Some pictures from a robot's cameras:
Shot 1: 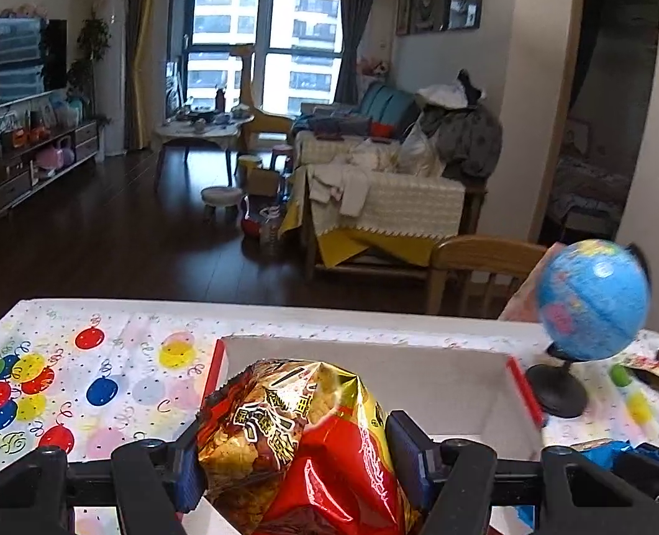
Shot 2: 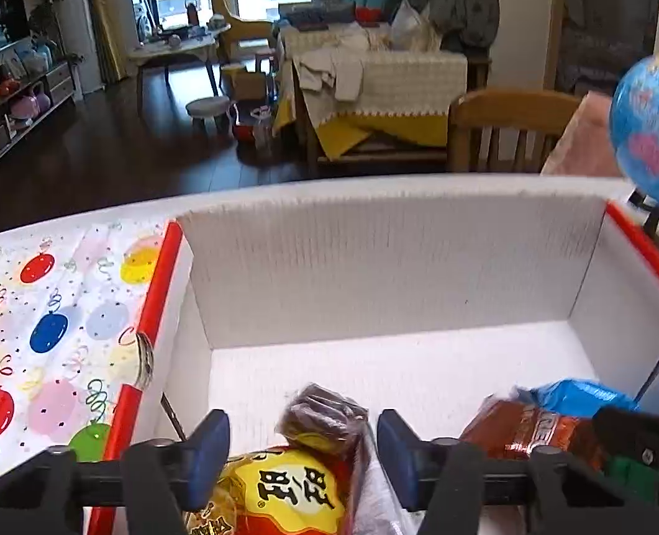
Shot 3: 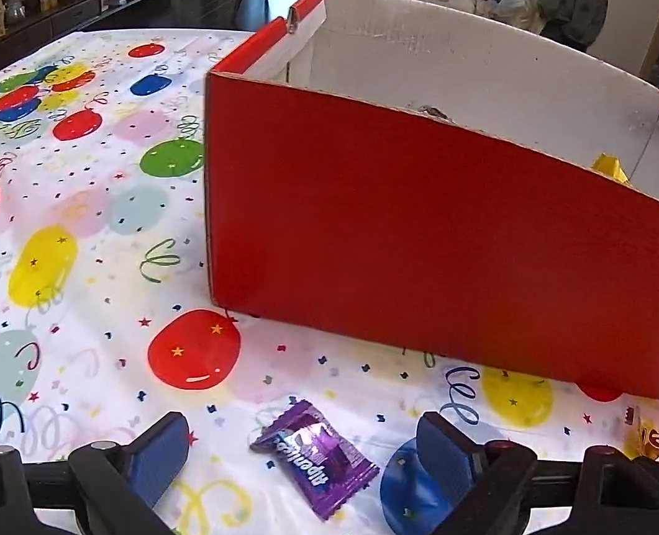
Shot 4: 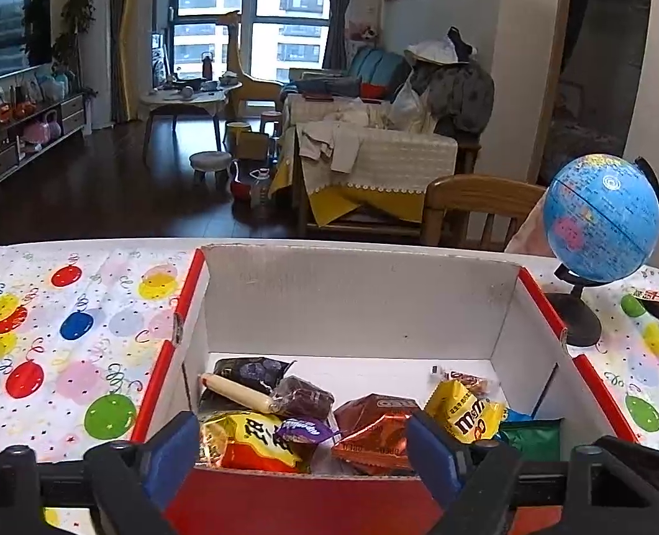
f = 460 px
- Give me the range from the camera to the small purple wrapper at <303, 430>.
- Approximately 0.26 meters.
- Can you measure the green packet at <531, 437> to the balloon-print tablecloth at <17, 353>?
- Approximately 0.45 meters.
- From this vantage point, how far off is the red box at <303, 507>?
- Approximately 0.20 meters.
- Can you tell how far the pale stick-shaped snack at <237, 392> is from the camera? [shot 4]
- Approximately 0.30 meters.
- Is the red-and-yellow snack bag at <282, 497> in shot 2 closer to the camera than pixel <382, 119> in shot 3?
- No.
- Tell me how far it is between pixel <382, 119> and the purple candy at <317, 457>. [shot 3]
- Approximately 0.11 meters.
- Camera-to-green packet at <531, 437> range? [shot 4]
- Approximately 0.28 meters.
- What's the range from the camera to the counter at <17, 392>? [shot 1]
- Approximately 0.43 meters.
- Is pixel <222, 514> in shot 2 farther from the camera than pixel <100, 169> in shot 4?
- No.
